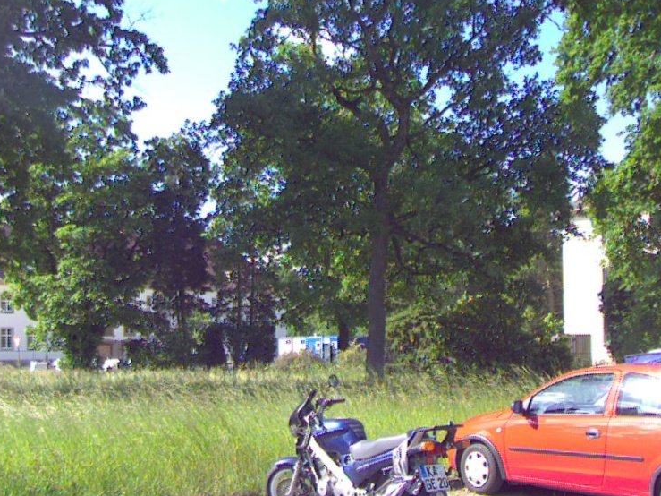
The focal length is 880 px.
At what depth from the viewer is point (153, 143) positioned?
5590 centimetres

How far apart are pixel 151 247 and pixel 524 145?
1194 inches

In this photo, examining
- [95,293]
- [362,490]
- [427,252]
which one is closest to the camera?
[362,490]

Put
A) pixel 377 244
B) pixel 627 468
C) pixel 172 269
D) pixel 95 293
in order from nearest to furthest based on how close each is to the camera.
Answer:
1. pixel 627 468
2. pixel 377 244
3. pixel 95 293
4. pixel 172 269

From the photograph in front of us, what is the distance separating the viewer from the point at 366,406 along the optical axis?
38.7ft

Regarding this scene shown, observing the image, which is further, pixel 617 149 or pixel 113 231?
pixel 113 231

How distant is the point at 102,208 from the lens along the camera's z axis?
53.4m

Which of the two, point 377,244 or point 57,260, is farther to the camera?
point 57,260

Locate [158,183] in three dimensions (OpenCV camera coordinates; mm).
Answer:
(-10570, -3832, 53587)

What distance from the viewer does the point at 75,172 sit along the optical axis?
169 feet

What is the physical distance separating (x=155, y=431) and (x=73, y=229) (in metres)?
42.0

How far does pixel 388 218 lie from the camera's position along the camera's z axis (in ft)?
96.4

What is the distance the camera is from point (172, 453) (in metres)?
8.87

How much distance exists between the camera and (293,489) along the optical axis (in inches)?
306

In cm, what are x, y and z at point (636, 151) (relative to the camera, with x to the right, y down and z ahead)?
(1144, -342, 3552)

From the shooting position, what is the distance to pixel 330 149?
79.7 ft

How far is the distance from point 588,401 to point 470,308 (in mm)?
26034

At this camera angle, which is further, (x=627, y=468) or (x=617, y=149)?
(x=617, y=149)

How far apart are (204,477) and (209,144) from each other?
18.2m

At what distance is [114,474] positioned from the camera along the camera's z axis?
8.50 meters

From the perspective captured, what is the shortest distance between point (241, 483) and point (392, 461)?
8.77 ft

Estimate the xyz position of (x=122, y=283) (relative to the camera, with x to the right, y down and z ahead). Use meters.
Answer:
(-13.45, 2.14, 55.89)

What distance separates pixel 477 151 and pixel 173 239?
100 feet
